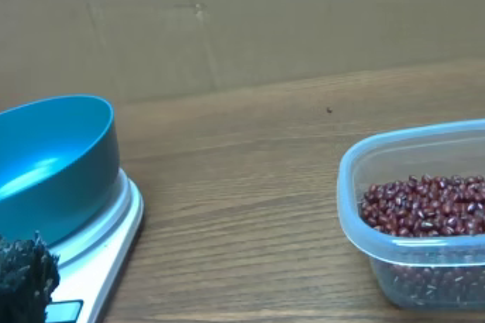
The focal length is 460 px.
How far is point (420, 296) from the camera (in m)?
0.265
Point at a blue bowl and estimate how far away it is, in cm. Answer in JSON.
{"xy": [50, 148], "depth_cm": 43.4}
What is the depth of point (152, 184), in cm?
46.5
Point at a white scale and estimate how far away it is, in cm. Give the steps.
Location: (90, 251)
Edge pixels: (50, 245), (116, 276)
Span in the image = √((116 - 50)² + (276 - 245)²) = 73 px
True span ≈ 5.4 cm
Distance from the camera = focal length · true span / span in the image = 460 · 5.4 / 73 = 34.0 cm
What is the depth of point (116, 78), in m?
0.655
